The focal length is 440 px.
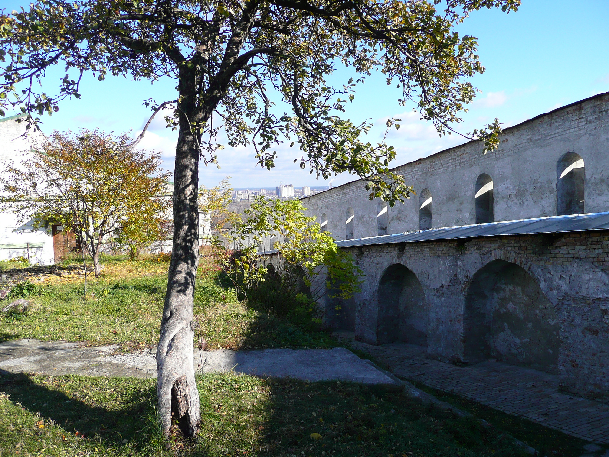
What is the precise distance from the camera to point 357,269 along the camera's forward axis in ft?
45.0

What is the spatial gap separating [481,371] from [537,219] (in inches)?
150

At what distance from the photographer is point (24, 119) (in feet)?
18.6

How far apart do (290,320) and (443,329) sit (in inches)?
161

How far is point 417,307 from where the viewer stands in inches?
534

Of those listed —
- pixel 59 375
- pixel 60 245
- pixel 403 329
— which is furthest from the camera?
pixel 60 245

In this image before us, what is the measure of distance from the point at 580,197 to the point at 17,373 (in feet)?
41.1

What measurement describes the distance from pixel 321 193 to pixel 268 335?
1438cm

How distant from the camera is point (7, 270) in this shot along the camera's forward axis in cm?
1888

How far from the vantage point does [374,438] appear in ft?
16.7

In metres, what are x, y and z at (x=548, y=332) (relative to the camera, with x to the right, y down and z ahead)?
(5.44, 2.32, 9.60)

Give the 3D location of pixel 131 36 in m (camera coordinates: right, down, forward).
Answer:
(-2.72, -3.02, 6.96)

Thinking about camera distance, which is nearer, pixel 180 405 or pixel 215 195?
pixel 180 405

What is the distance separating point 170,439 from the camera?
15.3 ft

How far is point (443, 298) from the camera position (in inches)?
440

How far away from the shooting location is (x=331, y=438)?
4989mm

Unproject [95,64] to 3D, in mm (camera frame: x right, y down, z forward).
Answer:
(-2790, -2185, 5931)

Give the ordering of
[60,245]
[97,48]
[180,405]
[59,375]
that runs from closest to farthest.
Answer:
[180,405], [97,48], [59,375], [60,245]

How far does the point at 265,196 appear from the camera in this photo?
42.5 feet

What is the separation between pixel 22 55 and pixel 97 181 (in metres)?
12.9

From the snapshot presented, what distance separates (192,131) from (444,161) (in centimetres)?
1091

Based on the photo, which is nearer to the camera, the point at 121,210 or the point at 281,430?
the point at 281,430

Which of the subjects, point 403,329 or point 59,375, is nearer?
point 59,375
